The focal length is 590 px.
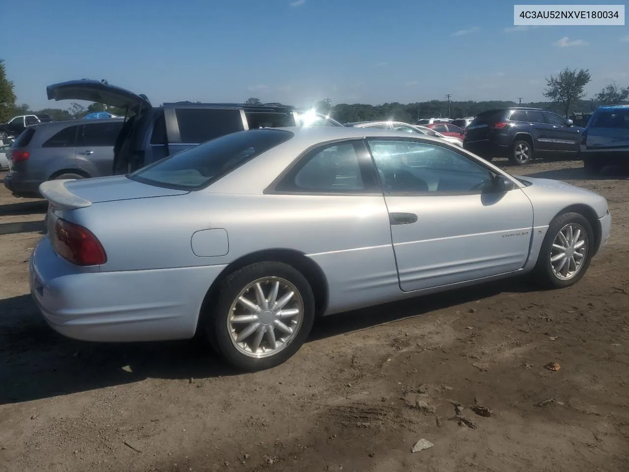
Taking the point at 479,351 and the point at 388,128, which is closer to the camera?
the point at 479,351

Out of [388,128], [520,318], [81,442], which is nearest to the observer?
[81,442]

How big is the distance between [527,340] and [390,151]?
1670 millimetres

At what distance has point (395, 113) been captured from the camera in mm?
43875

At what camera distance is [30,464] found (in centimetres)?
279

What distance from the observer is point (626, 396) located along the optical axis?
11.0 feet

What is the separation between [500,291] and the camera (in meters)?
5.25

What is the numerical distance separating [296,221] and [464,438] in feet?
5.18

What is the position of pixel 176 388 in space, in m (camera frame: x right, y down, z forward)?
(-0.82, 0.90, 3.51)

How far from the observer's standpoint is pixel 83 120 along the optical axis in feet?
33.8

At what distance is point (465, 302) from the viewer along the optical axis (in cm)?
500

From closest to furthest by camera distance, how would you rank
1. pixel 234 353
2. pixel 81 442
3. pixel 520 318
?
pixel 81 442
pixel 234 353
pixel 520 318

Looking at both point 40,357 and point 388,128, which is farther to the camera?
point 388,128

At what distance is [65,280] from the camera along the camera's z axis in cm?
320

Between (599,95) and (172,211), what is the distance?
1945 inches

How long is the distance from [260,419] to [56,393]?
4.11 feet

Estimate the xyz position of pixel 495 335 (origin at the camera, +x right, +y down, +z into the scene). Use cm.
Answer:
(131, 72, 429)

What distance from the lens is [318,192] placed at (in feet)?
12.8

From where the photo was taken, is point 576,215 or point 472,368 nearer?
point 472,368

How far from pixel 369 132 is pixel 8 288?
145 inches

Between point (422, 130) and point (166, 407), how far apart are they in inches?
587

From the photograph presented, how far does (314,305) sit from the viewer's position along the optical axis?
3.81 metres

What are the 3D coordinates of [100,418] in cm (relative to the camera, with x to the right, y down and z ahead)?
(-115, 98, 318)
